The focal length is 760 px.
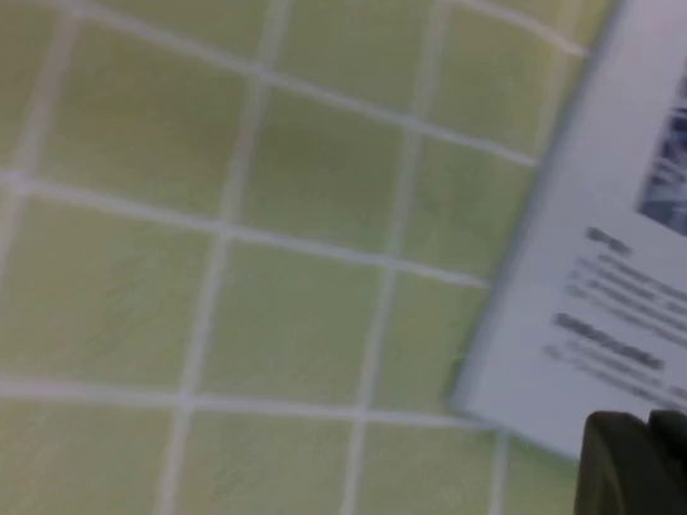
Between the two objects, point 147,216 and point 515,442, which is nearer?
point 147,216

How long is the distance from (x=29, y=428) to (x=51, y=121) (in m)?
0.078

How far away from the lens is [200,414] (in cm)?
20.3

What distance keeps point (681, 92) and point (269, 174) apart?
18.8 centimetres

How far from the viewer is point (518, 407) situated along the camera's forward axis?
0.250 m

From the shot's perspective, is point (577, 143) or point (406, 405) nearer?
point (406, 405)

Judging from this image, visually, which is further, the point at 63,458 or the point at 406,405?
the point at 406,405

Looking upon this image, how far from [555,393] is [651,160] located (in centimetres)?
10.5

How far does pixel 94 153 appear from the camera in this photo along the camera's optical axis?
20.2cm

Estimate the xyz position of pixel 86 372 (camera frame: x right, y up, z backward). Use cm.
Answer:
(-6.4, -2.9, -19.2)

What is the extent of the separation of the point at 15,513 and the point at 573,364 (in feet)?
0.588

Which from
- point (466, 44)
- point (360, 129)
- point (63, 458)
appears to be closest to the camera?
point (63, 458)

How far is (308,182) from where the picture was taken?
23.0cm

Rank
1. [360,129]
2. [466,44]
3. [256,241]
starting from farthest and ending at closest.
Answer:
[466,44]
[360,129]
[256,241]

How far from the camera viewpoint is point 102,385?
0.634 feet

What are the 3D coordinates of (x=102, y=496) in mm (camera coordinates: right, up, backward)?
(-60, -59, -189)

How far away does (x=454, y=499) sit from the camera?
0.769 ft

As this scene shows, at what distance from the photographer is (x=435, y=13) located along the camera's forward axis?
0.263 m

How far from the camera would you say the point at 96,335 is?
194mm

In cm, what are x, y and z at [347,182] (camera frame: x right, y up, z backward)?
(0.1, 2.3, -23.6)

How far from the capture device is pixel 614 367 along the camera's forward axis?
0.271 metres

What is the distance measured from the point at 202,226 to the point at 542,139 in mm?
132

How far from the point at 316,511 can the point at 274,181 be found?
0.096 m
